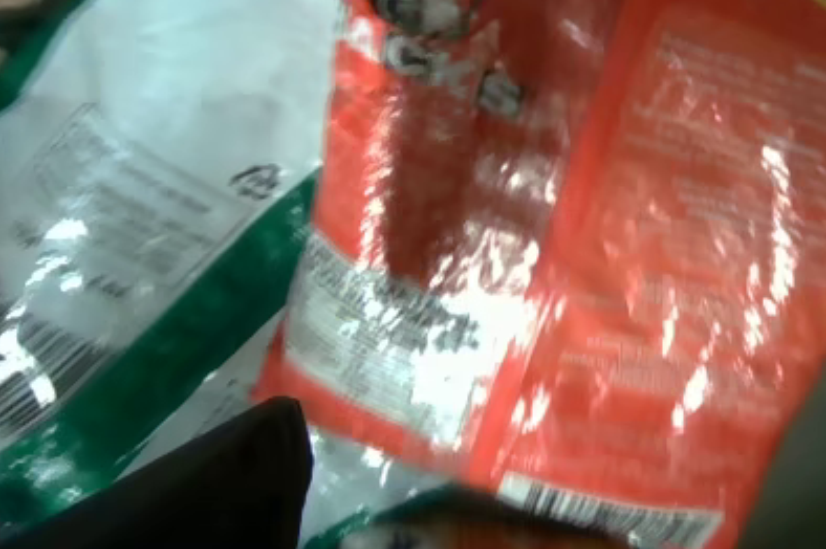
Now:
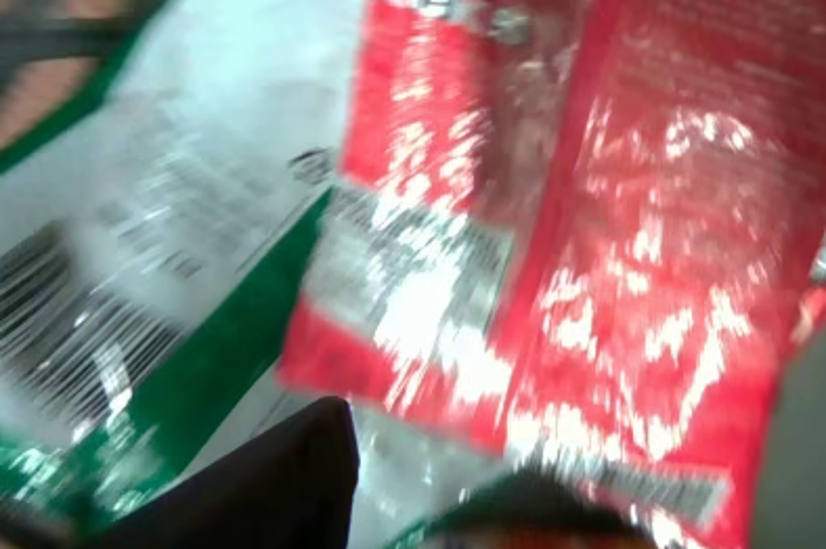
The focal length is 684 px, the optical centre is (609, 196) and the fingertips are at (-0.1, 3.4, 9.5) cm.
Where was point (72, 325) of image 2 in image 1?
out of view
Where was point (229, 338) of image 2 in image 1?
[166, 353]
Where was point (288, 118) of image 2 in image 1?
[229, 134]
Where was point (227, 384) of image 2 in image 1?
[164, 395]
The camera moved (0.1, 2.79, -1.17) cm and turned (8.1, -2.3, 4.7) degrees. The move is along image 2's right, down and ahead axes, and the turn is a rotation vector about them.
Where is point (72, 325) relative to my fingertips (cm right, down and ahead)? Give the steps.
Match in image 1: out of view, so can't triangulate
Estimated depth ~ 13.7 cm
Right of the camera = (x - centre x) * depth / focal length = (72 - 609) * 13.7 / 684 = -10.8 cm
Down from the camera = (y - centre y) * depth / focal length = (325 - 196) * 13.7 / 684 = 2.6 cm
Offset = (right, down, depth) - fingertips = (-10.8, 2.6, 13.7) - (-0.1, 3.4, 9.5) = (-10.7, -0.8, 4.2) cm
Between the fingers? no
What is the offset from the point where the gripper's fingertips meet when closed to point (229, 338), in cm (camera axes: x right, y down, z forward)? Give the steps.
Match in image 1: (166, 353)
Lens distortion: small
Without the rotation = (166, 353) rotated by (-8.1, 2.3, -4.7) degrees = (203, 490)
Shift in y = 490 - 338 = 152 px
Pixels from centre = 490 - 196 = 294 px
Depth = (focal length * move down - pixels from centre * move ahead) / shift = (684 * 2.79 - 294 * (-1.17)) / 152 = (1908.36 - (-343.98)) / 152 = 2252.34 / 152 = 14.8 cm
Right of the camera = (x - centre x) * depth / focal length = (229 - 609) * 14.8 / 684 = -8.2 cm
Down from the camera = (y - centre y) * depth / focal length = (338 - 196) * 14.8 / 684 = 3.1 cm
Offset = (right, down, depth) - fingertips = (-8.2, 3.1, 14.8) - (-0.1, 3.4, 9.5) = (-8.1, -0.3, 5.3) cm
Between the fingers? no
